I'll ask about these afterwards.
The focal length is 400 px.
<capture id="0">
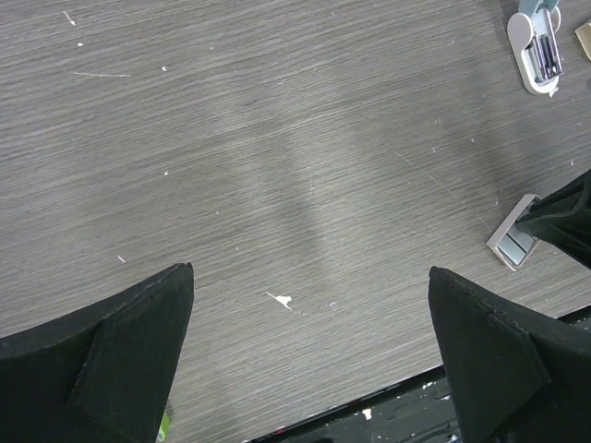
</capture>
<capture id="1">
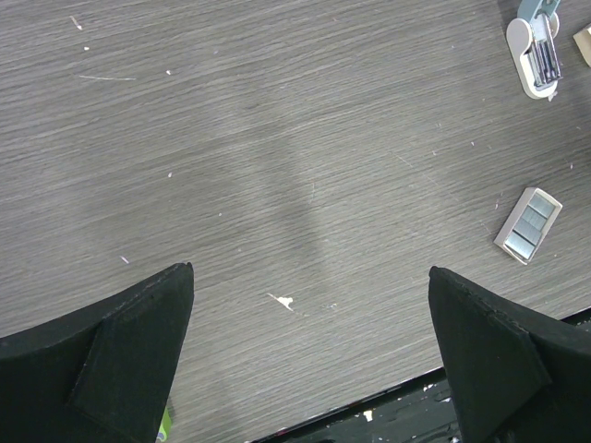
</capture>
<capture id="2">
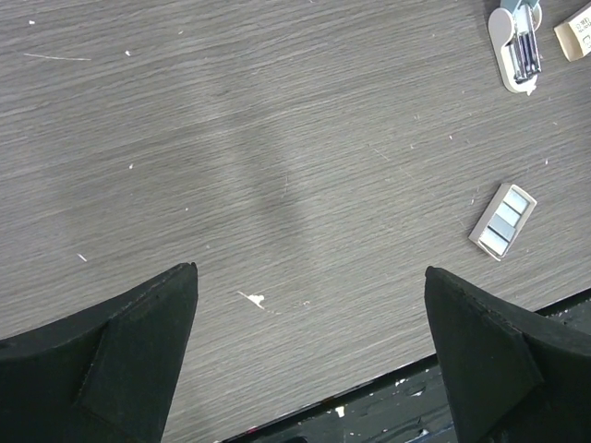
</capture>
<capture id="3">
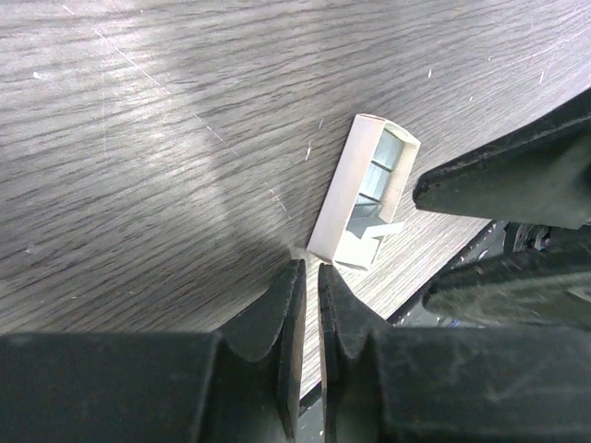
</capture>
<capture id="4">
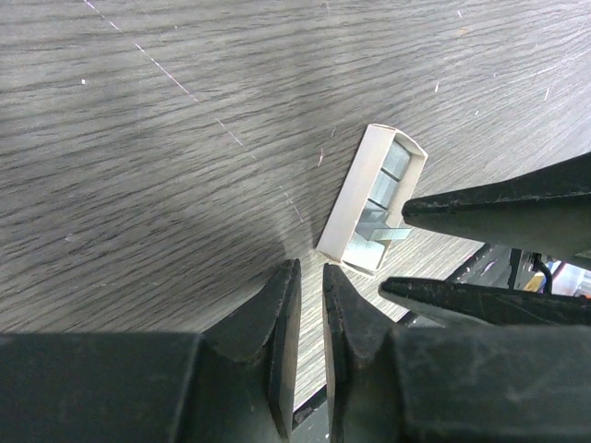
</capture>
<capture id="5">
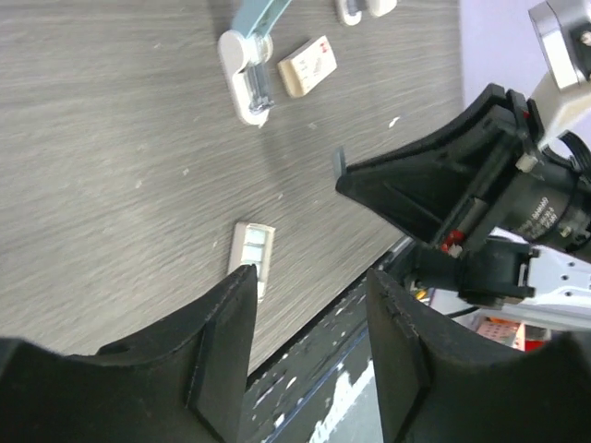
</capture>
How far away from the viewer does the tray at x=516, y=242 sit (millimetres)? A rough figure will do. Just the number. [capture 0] 312
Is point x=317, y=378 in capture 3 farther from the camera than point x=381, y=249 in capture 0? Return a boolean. false
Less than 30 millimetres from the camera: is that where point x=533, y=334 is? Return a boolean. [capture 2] false
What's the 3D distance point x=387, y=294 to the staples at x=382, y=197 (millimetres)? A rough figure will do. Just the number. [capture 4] 44
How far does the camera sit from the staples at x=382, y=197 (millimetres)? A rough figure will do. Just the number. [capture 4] 164
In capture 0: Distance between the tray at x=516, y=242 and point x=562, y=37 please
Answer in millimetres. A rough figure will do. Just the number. 173
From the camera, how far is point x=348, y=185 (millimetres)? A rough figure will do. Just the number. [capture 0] 305
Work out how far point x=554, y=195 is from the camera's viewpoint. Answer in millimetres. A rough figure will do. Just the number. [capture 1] 329
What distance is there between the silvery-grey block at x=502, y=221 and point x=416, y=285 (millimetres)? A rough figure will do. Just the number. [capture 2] 88
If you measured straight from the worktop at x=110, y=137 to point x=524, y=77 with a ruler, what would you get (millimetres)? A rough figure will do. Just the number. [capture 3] 259
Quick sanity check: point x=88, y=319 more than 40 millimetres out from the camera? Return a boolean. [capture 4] true
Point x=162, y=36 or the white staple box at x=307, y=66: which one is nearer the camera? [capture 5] point x=162, y=36
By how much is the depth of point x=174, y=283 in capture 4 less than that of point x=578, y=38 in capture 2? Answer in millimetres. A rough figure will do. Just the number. 180
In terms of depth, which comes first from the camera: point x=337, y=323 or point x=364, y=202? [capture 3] point x=337, y=323
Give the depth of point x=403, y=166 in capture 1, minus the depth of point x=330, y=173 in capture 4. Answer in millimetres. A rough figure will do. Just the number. 162
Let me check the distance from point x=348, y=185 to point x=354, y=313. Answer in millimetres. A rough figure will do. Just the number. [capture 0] 101
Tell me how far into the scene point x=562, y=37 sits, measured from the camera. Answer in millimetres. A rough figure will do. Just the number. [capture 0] 315
